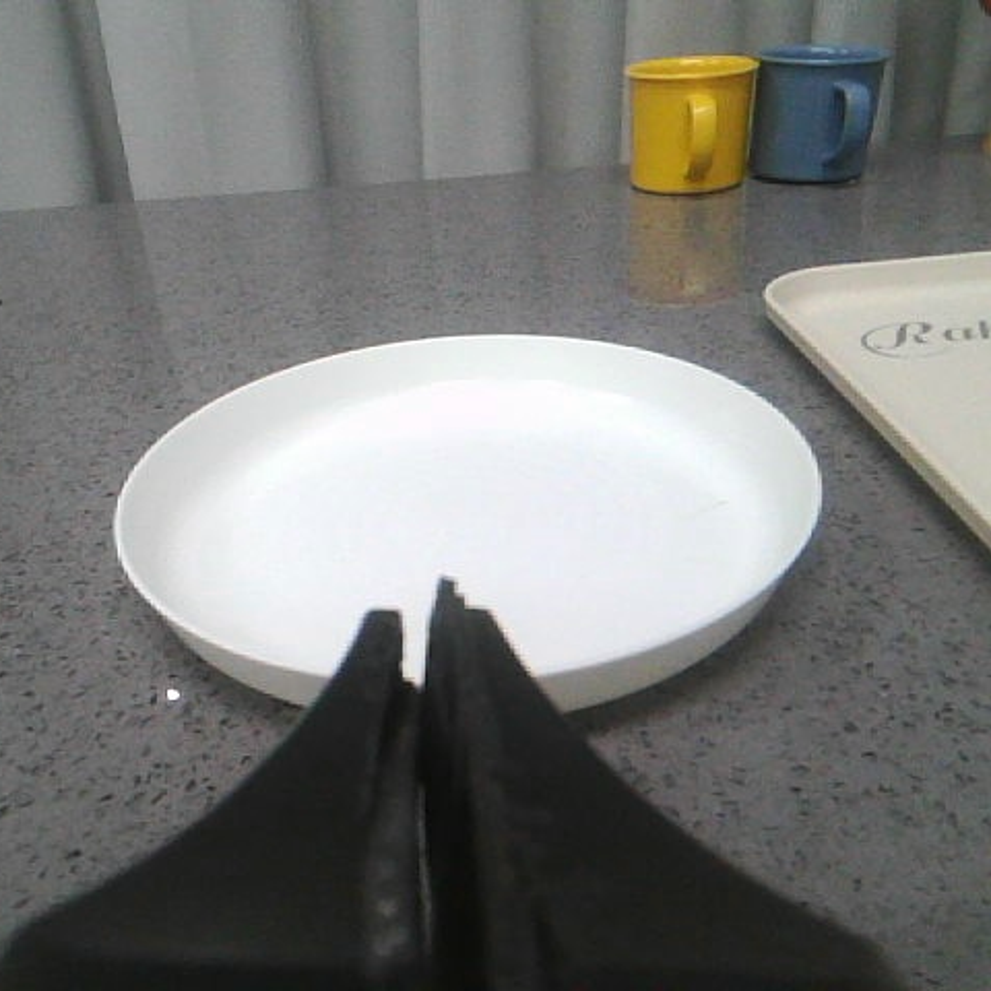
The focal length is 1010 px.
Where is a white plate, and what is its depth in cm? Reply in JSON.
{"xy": [612, 496], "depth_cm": 29.2}
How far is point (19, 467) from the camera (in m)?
0.339
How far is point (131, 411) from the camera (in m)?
0.376
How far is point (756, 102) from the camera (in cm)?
60.7
